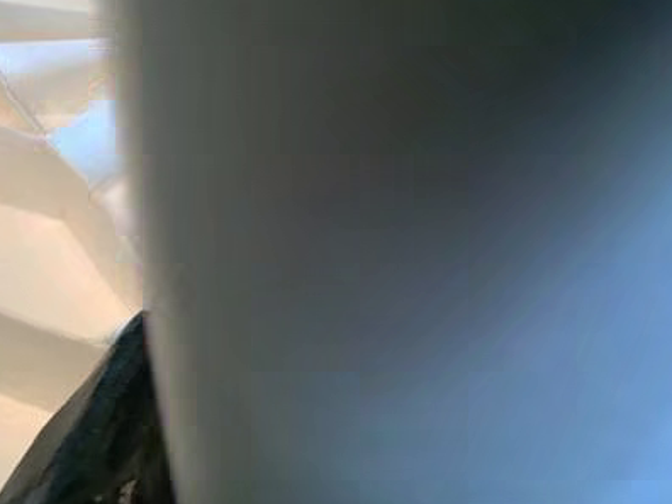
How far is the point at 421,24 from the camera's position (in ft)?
0.149

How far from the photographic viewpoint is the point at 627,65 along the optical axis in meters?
0.046

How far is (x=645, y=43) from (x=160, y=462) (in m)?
0.055

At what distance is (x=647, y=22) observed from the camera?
46 millimetres

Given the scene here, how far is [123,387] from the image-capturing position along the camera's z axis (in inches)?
2.66

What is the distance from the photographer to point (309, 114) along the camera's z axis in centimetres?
4.9

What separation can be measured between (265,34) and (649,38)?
2.7 cm

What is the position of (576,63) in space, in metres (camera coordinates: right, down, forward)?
(0.016, -0.013, 0.046)

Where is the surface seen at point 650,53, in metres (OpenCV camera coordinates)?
(0.022, -0.014, 0.046)

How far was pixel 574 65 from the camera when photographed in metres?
0.046

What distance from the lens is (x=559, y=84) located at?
0.046 metres

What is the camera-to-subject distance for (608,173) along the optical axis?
47mm

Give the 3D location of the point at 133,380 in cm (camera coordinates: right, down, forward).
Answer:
(-1.9, 1.2, 6.8)

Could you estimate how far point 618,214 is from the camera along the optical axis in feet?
0.156

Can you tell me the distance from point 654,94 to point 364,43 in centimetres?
2.1
